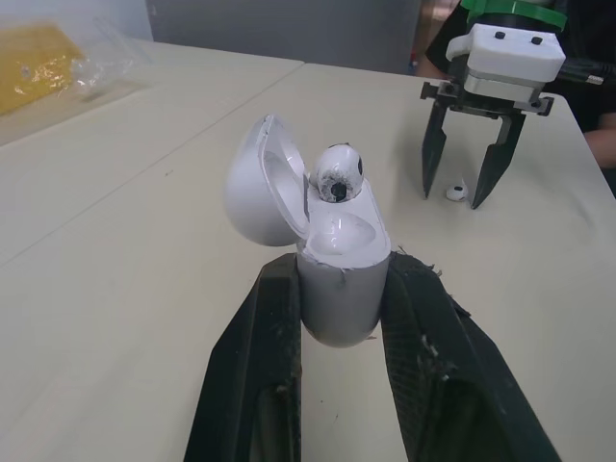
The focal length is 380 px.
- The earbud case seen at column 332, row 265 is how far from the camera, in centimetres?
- about 7.4 centimetres
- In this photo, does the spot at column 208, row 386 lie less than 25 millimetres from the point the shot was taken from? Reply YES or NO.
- NO
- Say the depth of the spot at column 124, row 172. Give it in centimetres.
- about 33.1 centimetres
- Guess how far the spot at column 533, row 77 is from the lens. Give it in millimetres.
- about 200 millimetres
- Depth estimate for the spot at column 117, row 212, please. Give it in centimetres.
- about 28.4 centimetres
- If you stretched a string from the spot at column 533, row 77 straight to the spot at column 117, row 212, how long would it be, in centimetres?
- about 28.5 centimetres
